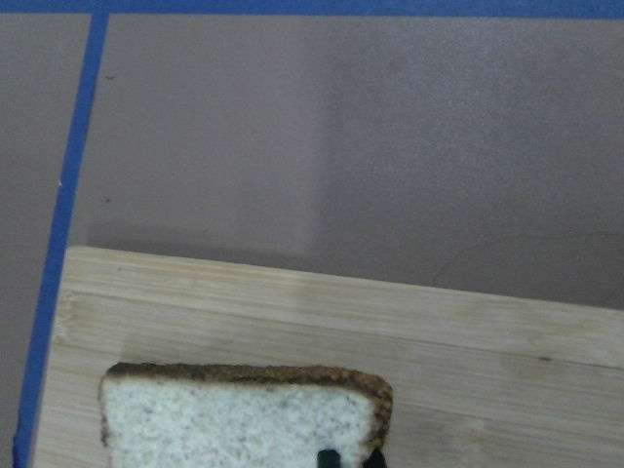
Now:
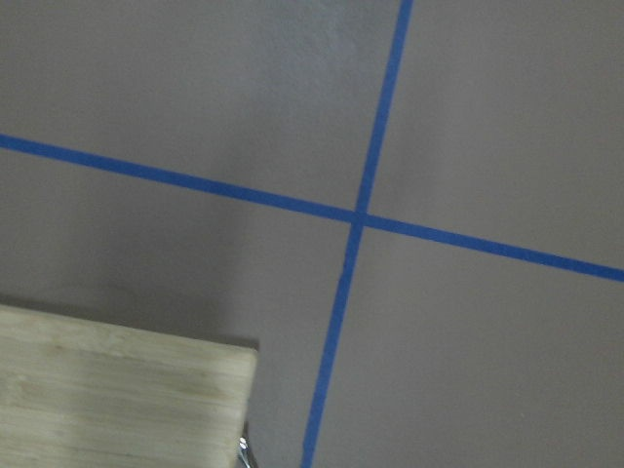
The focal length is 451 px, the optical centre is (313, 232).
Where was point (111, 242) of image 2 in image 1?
[583, 148]
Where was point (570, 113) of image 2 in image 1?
out of view
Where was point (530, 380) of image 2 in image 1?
out of view
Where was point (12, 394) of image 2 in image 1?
[461, 460]
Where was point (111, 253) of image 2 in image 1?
[587, 168]
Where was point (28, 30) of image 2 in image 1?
out of view
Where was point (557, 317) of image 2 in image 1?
out of view
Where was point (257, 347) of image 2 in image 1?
out of view
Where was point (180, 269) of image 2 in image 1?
out of view
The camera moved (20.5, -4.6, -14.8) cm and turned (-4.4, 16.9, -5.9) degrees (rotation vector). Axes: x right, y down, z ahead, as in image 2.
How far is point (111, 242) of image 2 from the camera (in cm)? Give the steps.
Match in image 1: (583, 148)
Lens distortion: small
With the camera's turn undone = (583, 148) rotated by (4.4, -16.9, 5.9) degrees = (436, 143)
Disparity in x = 436 - 111 = 325 px
Pixels from centre = 436 - 313 = 123 px
Depth = (focal length · move right - pixels from centre · move ahead) / disparity = (451 · 20.5 - 123 · (-14.8)) / 325 = (9245.5 - (-1820.4)) / 325 = 11065.9 / 325 = 34.0 cm
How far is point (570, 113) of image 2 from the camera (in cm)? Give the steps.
Match in image 1: out of view, so can't triangulate
Depth ≈ 38.4 cm
